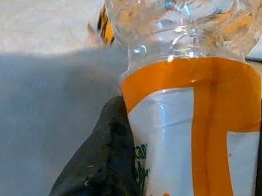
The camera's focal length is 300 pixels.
how far away is the surface at (165, 41) from the camera in this shot
I need it in mm.
~83 mm.
Less than 39 mm from the camera: is that where the bottle located at (187, 107) is?
Nope.
Judging from the image, how far is the surface at (165, 41) from the bottle located at (187, 107)? I need it in mm.
~23 mm.
closer to camera: the surface at (76, 107) or the surface at (63, 24)?
The surface at (76, 107).
which one is more distant the surface at (34, 149) or the surface at (213, 126)
The surface at (34, 149).
